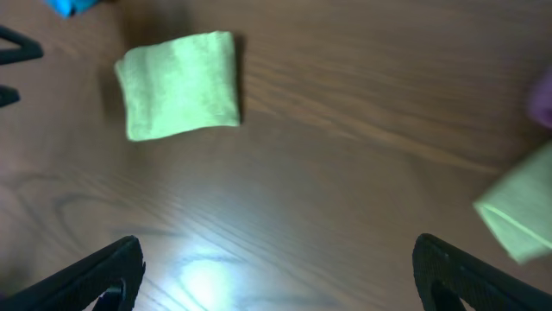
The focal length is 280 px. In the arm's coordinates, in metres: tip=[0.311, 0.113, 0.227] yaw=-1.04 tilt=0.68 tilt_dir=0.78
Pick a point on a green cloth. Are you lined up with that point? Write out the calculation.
Green cloth: at (175, 73)
Spot straight below the gripper: (314, 229)
Gap right in the image ~ -0.169 m
Gap up in the image ~ 0.191 m
Image right, in the arm's axes = (cos(yaw), sin(yaw)) = (cos(-1.04), sin(-1.04)) = (0.506, -0.862)
Image up, in the arm's axes = (-sin(yaw), cos(yaw)) = (0.862, 0.506)
Move = gap right * image right + gap up * image up = -0.169 * (0.506, -0.862) + 0.191 * (0.862, 0.506) = (0.079, 0.242) m
Goal = tip + move = (0.311, 0.113) + (0.079, 0.242) = (0.390, 0.355) m
Distance to move = sqrt(0.079**2 + 0.242**2) = 0.255 m
Lined up (within 0.02 m)? 0.255 >= 0.02, so no
